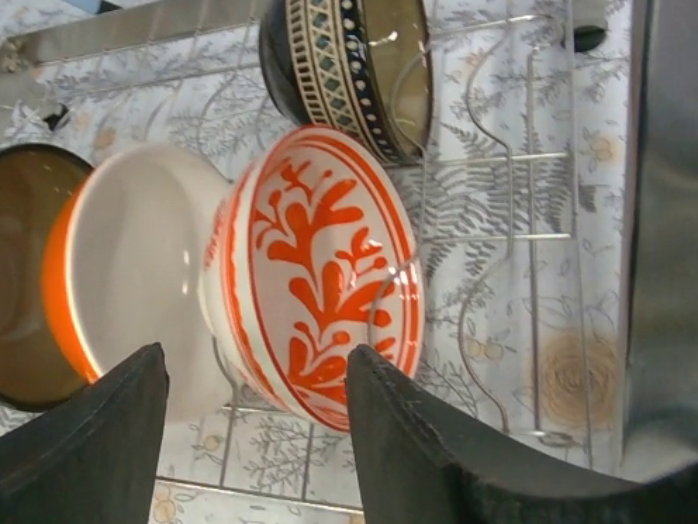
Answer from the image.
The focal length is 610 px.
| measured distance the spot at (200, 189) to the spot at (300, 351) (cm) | 8.8 |
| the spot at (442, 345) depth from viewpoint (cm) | 30.4 |
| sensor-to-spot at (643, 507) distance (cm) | 4.2 |
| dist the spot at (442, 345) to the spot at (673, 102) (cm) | 22.3 |
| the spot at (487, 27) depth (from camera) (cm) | 38.9 |
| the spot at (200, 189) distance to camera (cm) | 27.8 |
